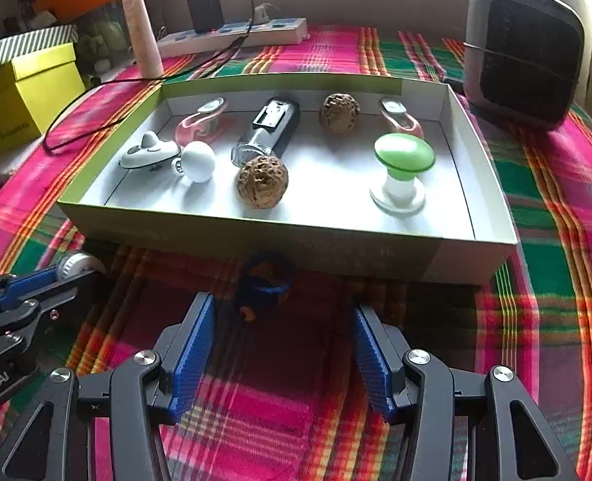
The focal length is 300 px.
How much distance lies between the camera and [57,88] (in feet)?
0.991

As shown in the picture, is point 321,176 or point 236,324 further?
point 321,176

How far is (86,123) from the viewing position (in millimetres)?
272

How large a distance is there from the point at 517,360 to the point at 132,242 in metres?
0.209

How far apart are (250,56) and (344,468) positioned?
1.338 ft

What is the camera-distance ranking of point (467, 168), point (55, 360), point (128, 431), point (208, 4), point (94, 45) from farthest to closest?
point (94, 45) → point (208, 4) → point (467, 168) → point (55, 360) → point (128, 431)

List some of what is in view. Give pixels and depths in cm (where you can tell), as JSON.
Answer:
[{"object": "yellow box", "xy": [18, 102]}, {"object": "tube", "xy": [144, 30], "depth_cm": 27.2}, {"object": "green-topped knob", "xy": [402, 169], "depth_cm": 13.7}, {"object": "dark heater", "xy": [521, 53]}, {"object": "power strip", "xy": [231, 36], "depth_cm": 35.0}]

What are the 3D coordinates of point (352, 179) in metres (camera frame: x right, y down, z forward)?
(0.034, -0.036, 0.175)

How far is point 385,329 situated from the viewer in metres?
0.094

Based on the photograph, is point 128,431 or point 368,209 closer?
point 128,431

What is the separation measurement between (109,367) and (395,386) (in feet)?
0.416

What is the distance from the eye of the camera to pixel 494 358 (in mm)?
107

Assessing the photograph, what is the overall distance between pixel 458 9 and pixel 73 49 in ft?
2.232

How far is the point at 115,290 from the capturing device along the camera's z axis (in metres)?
0.142

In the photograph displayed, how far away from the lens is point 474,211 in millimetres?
145

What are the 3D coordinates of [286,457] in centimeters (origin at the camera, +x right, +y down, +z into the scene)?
(-0.2, 8.4, 9.3)

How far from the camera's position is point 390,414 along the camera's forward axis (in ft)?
0.213

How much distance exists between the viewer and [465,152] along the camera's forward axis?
160 millimetres
